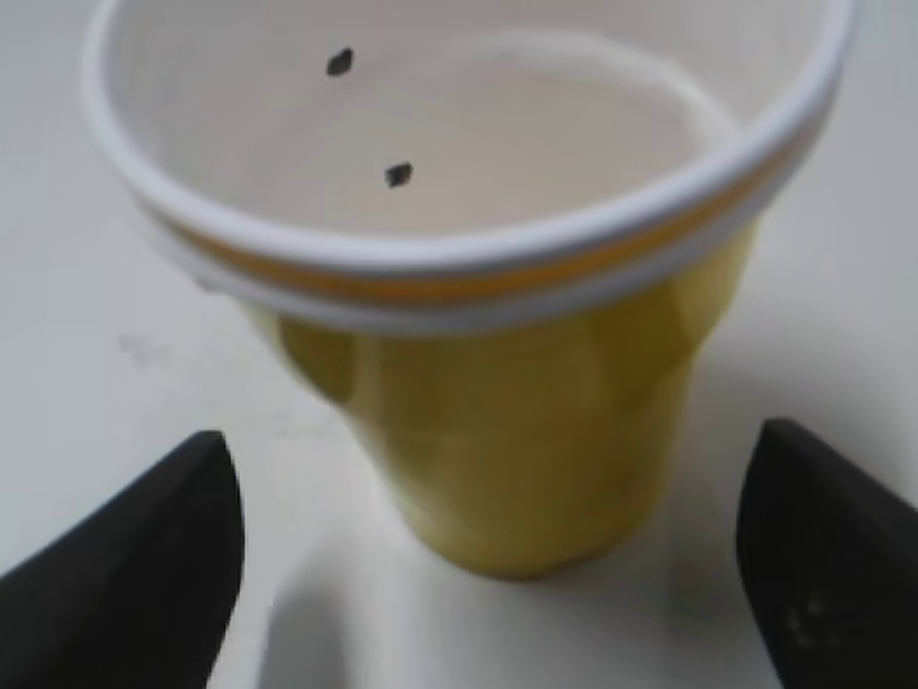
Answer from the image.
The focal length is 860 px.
- Do you have the cup in sight?
= Yes
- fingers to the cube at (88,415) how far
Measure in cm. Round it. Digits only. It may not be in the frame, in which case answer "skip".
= skip
